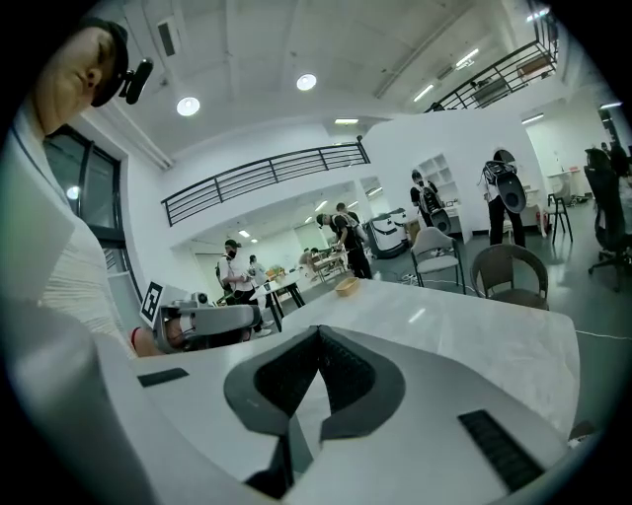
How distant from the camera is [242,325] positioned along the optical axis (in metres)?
0.152

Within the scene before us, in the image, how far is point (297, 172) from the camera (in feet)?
12.456

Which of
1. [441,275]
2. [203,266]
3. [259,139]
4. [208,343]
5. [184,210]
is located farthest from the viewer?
[203,266]

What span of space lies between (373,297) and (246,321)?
0.718m

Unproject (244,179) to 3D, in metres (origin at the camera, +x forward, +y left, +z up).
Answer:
(3.387, 1.951, 1.922)

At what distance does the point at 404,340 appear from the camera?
1.302 ft

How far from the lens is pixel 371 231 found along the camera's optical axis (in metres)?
3.537

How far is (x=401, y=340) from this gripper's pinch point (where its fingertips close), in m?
0.459

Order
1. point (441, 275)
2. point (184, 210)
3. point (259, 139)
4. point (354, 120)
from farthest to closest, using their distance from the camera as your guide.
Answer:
point (354, 120)
point (259, 139)
point (184, 210)
point (441, 275)

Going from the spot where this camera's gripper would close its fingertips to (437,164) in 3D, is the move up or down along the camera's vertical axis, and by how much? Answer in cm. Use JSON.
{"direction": "up", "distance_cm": 197.4}

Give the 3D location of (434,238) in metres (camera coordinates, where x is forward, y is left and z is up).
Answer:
(1.492, -1.349, 0.175)

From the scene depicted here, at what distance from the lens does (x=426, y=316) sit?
44.8cm

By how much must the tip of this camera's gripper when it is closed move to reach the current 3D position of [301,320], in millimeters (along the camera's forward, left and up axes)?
(711, 98, -336)

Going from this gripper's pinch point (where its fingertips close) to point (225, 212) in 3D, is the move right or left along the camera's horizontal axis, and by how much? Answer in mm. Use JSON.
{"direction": "left", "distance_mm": 2240}

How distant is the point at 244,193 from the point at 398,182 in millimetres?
4066

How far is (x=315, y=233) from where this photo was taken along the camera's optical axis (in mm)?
5560

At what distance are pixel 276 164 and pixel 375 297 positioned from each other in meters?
4.122

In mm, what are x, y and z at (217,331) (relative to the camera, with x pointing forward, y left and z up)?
(141, 118, -92)

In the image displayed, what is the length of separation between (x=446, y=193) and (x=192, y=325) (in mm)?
4103

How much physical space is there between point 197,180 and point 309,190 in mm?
3048

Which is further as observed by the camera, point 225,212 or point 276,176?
point 276,176

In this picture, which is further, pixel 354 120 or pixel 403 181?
pixel 354 120

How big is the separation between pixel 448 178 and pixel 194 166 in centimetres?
619.6

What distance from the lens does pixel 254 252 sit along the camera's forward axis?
509.7 centimetres

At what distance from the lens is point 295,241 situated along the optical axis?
5.545m

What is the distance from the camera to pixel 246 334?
18.4 centimetres

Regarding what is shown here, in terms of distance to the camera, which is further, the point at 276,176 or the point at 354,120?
the point at 354,120
